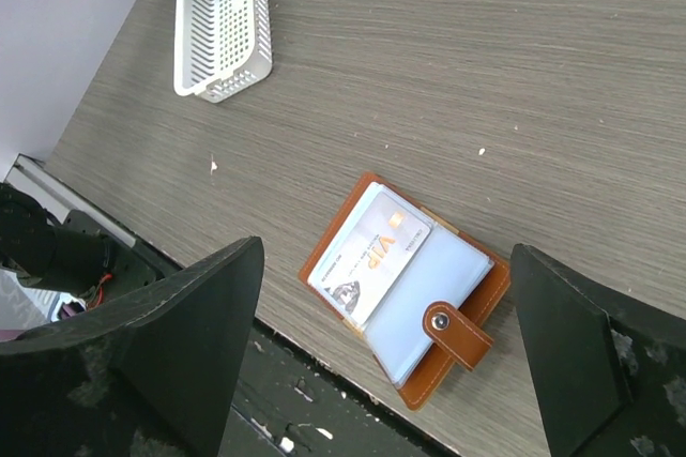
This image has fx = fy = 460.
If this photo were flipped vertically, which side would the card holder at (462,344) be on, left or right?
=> Right.
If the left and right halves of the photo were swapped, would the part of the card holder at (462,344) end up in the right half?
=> No.
